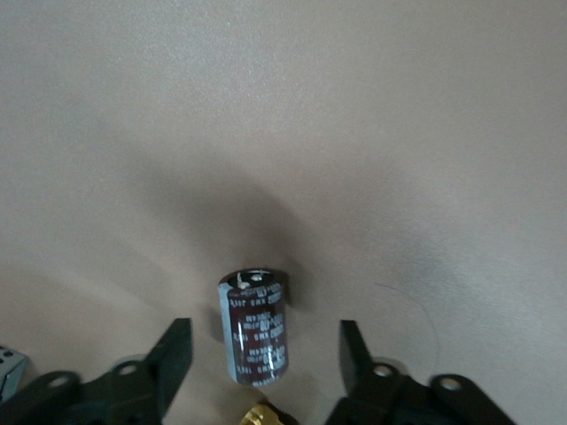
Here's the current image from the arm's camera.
**Question:** Now find how far the spot at pixel (55, 249) is from the electrolytic capacitor located at (254, 328).
**Answer:** 10.8 centimeters

**Question:** Distance, the spot at pixel (221, 28) to the spot at pixel (76, 111)?
**Answer:** 7.6 centimeters

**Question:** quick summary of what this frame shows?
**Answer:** A dark cylindrical capacitor with pale printed text stands on a plain light grey surface, with black gripper fingers on either side at the bottom edge and a bit of something brass-coloured below it.

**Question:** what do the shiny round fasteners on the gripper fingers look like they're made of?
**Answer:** They look like metal.

**Question:** Distance between the spot at pixel (335, 197) and the spot at pixel (345, 251) please
**Answer:** 2.8 centimeters

**Question:** How far does the electrolytic capacitor located at (254, 328) lie from the point of view of this shot?
**Answer:** 15.1 centimeters

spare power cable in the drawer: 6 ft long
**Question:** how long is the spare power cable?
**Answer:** The spare power cable is 6 ft long.

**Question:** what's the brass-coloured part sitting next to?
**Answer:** the capacitor, just below it

